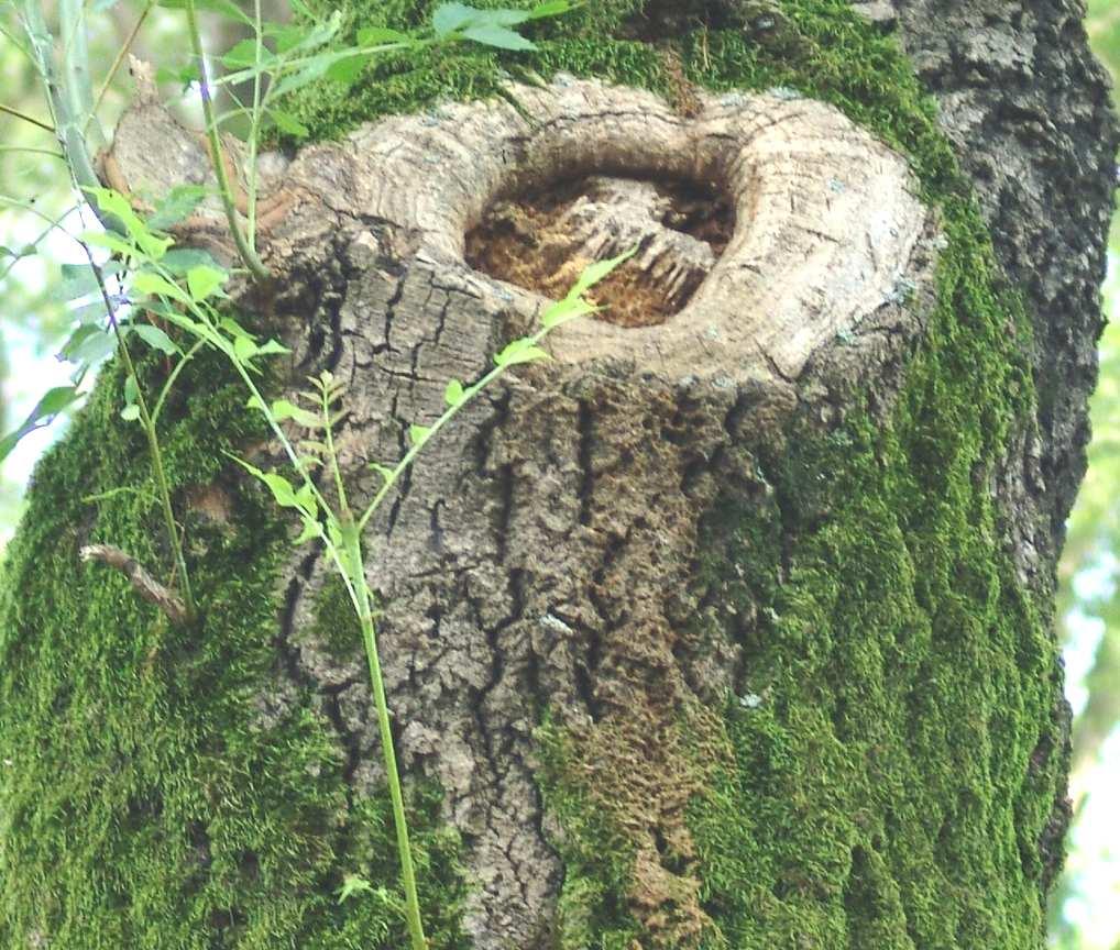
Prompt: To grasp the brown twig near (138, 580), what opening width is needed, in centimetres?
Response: Best guess: 1.0cm.

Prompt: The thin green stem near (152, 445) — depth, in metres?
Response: Its depth is about 0.785m.

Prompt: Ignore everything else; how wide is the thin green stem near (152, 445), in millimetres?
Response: Close to 3mm.

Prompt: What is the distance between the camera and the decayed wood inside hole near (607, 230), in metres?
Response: Somewhere near 0.947m.

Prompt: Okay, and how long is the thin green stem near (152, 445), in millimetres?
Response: Estimated 179mm.

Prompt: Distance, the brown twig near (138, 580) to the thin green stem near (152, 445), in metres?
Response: The distance is about 0.061m.

